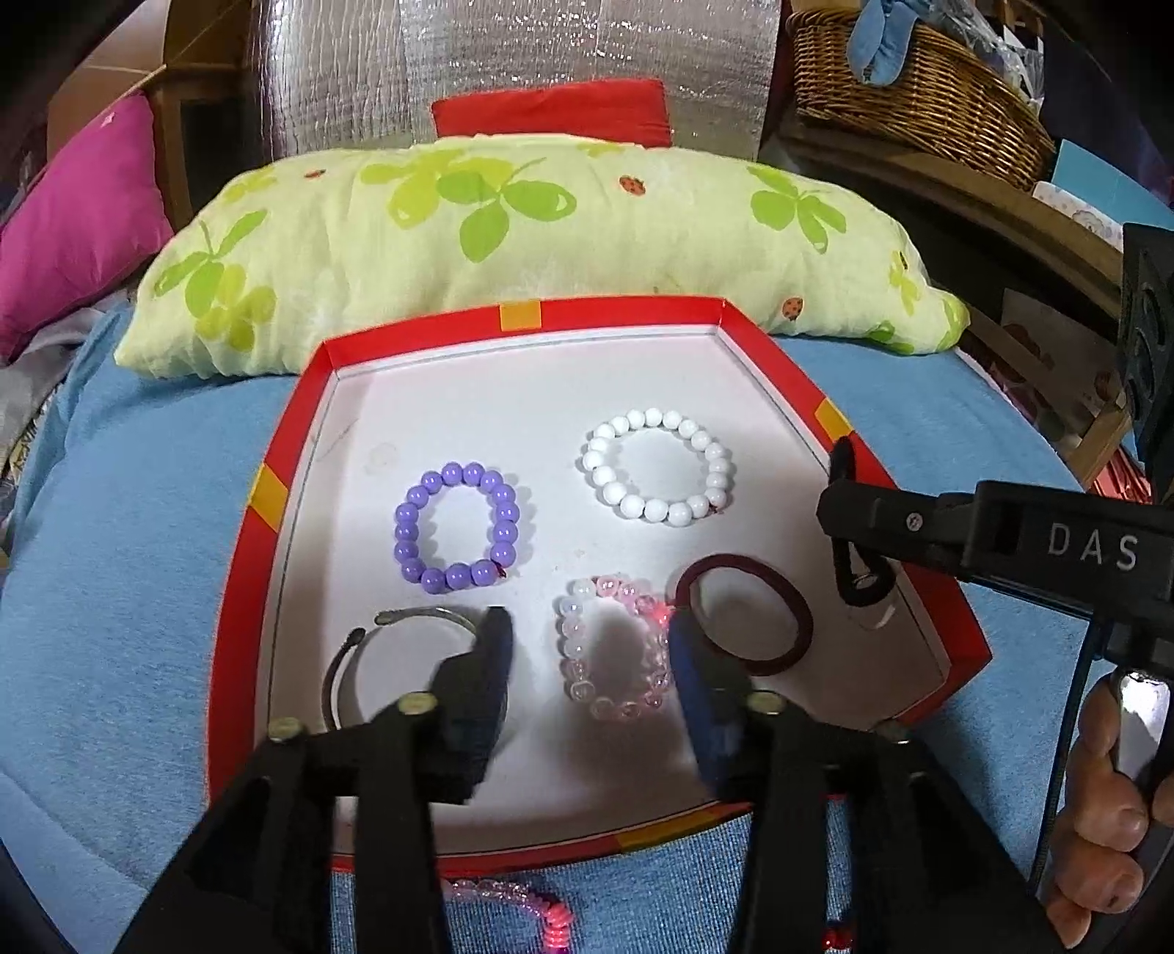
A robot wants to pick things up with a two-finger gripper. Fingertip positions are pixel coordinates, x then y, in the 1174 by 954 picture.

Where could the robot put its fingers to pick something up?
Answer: [[564, 448], [749, 490]]

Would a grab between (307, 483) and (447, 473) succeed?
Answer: No

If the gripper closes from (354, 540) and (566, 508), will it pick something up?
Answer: Yes

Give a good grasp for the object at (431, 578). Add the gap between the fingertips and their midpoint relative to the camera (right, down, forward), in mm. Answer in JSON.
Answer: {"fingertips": [[377, 531], [540, 521]], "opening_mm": 67, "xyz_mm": [-51, 9, 171]}

